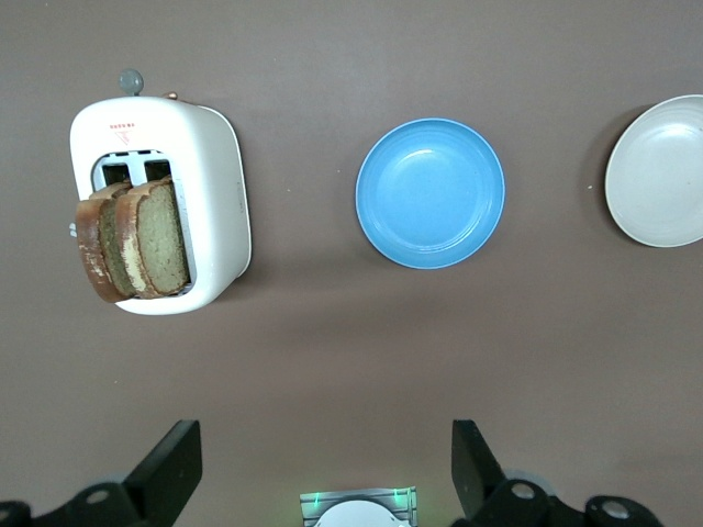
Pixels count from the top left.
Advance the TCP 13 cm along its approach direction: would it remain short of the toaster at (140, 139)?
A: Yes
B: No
A
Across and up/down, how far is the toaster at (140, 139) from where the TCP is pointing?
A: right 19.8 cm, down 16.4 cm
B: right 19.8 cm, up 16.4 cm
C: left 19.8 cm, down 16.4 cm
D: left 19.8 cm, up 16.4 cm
D
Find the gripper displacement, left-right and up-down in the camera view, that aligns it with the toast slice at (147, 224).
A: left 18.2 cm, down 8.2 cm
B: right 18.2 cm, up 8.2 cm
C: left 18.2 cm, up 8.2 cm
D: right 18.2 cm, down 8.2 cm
C
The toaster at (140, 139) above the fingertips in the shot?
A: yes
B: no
A
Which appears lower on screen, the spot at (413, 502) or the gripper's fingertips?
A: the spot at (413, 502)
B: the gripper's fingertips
A
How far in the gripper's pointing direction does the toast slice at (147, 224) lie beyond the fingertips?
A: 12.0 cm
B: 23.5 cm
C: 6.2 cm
B
